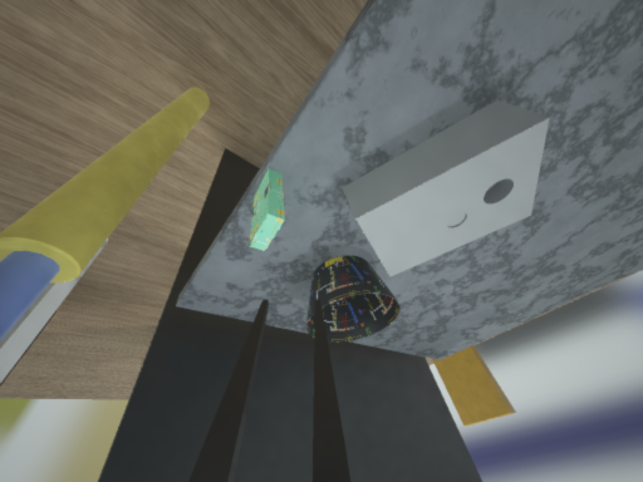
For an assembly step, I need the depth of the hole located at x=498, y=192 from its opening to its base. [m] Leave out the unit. 0.024
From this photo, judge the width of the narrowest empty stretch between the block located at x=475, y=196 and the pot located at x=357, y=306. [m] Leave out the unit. 0.019
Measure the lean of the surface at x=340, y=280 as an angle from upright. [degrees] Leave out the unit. 12
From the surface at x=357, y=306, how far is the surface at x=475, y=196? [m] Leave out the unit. 0.300
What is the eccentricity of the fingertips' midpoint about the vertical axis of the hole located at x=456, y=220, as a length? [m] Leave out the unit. 0.228
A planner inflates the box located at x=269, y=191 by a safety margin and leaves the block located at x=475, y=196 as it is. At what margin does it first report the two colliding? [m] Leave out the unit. 0.085
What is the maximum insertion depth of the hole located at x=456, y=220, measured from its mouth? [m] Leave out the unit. 0.003
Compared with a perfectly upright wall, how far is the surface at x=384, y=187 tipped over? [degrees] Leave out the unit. 0
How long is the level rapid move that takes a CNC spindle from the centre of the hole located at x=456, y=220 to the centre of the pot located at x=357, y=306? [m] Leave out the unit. 0.222
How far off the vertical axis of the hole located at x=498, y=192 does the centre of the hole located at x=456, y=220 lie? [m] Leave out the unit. 0.054
